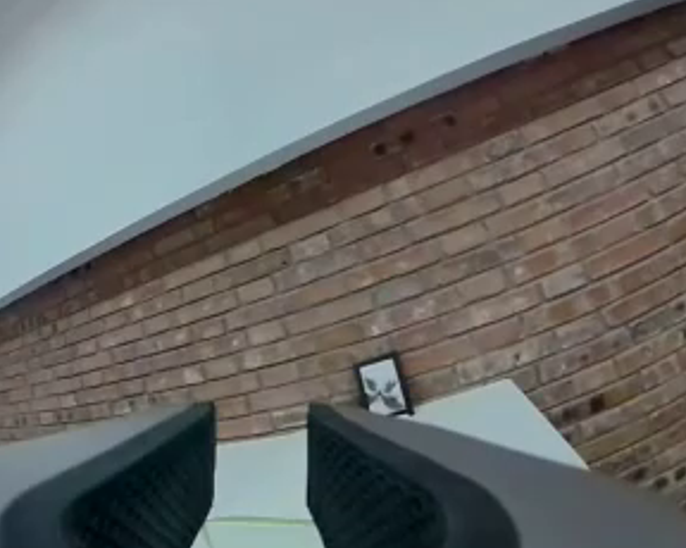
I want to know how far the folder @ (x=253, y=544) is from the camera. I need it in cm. 38.4
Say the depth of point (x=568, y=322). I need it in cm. 80.2
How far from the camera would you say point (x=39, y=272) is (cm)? 97.0
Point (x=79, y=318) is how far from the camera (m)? 1.090
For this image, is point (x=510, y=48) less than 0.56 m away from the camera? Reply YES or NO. NO.
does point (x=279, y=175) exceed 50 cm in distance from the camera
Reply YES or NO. YES.
